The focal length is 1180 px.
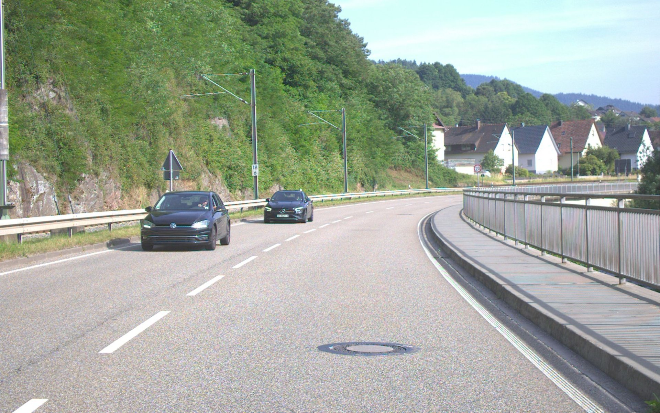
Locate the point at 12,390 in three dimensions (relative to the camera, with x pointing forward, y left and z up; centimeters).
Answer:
(876, 235, -139)

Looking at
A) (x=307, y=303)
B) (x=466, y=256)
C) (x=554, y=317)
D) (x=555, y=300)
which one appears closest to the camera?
(x=554, y=317)

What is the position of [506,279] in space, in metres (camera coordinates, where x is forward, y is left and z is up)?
(17.69, -2.68, -1.15)

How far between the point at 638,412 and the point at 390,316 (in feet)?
20.5

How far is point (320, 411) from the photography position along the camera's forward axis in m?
8.19

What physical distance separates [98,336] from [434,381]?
412 cm

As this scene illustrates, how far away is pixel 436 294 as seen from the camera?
17.1 metres

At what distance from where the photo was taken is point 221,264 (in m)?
23.2

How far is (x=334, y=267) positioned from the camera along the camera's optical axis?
2256 cm

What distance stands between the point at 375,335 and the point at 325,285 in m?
6.40

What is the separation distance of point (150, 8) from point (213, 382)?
6710 cm

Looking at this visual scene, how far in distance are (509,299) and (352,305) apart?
7.69ft

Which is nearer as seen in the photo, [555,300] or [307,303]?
[555,300]

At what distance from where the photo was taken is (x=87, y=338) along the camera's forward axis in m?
11.9

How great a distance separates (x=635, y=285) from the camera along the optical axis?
1572 centimetres

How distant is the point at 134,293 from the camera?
16996 mm

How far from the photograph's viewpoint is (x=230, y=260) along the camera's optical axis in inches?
966

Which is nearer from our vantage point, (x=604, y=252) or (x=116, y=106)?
(x=604, y=252)

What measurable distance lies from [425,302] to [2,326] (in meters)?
5.81

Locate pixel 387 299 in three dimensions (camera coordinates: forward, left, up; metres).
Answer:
(16.39, -0.83, -1.34)

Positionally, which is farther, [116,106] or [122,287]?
[116,106]

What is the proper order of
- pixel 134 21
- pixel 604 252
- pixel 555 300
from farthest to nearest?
pixel 134 21 > pixel 604 252 > pixel 555 300

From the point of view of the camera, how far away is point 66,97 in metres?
55.3
